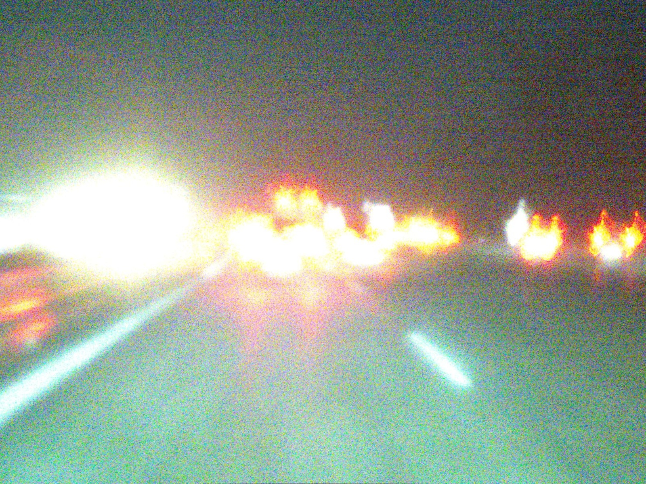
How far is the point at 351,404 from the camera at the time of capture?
11.8 m

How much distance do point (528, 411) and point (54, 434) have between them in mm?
3923

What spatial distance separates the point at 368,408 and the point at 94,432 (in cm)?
240

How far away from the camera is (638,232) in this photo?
62.6m

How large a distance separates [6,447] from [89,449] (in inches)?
21.9

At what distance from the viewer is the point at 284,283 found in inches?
1228

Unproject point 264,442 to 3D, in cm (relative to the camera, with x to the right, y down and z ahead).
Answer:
(-41, 140, 968)

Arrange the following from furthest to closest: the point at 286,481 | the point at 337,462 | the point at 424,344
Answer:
the point at 424,344, the point at 337,462, the point at 286,481

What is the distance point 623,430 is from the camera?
1025cm

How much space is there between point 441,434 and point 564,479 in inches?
71.9

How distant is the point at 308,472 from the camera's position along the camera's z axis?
28.2ft

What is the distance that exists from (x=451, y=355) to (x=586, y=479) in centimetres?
736

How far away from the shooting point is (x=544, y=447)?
9.53 m

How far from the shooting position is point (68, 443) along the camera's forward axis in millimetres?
9521

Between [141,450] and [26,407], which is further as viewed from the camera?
[26,407]

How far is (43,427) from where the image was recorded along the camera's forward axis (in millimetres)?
10206

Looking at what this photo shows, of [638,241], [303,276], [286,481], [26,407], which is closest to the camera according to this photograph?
[286,481]

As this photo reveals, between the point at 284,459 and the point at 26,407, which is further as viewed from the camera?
the point at 26,407

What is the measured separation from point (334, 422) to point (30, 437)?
7.42ft

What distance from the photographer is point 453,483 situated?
822 centimetres

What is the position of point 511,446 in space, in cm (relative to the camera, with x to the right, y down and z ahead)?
(131, 141, 962)

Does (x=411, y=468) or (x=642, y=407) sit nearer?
(x=411, y=468)

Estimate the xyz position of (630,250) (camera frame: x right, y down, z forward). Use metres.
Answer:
(13.91, 0.37, 62.66)
